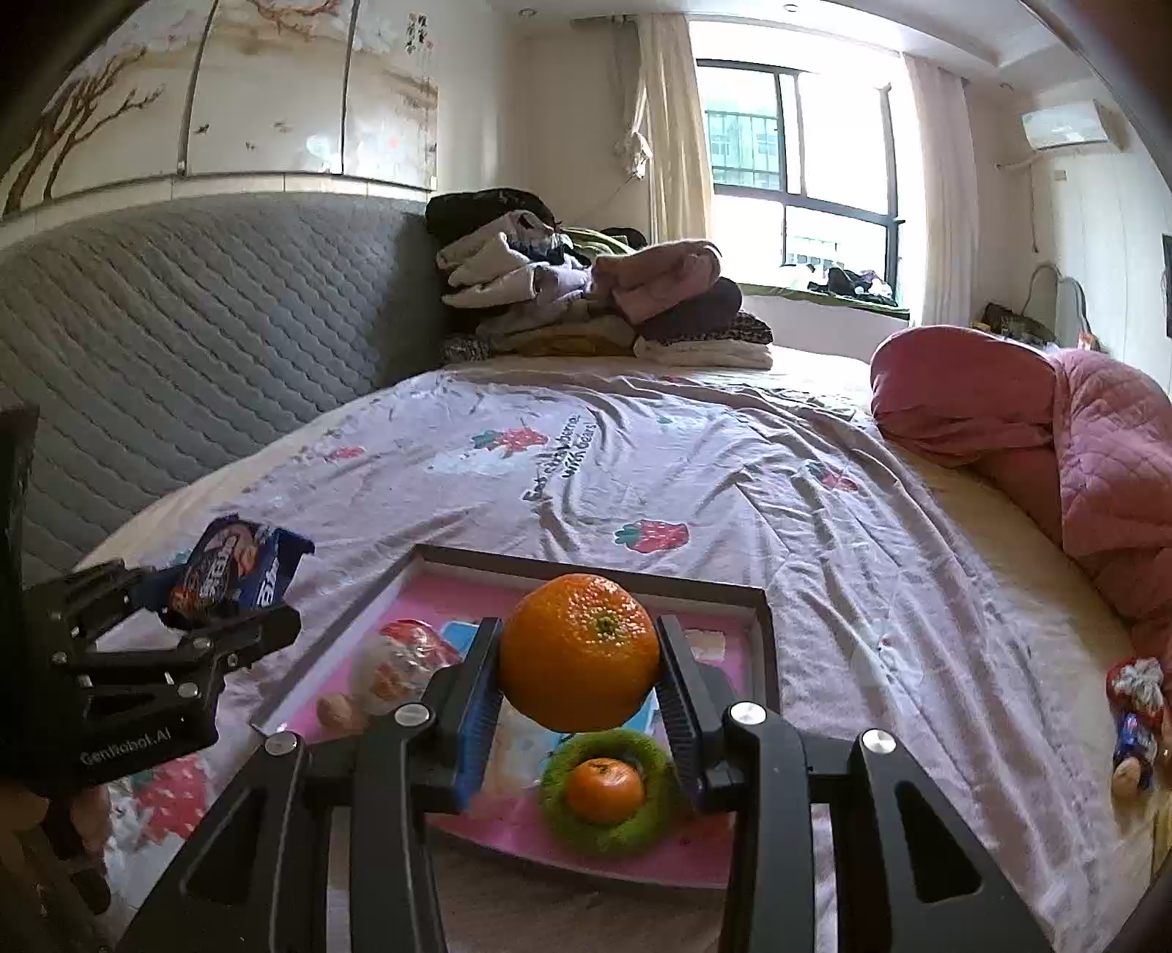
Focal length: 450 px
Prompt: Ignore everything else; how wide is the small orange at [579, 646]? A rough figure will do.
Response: 4 centimetres.

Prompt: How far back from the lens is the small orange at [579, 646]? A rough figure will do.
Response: 10 centimetres.

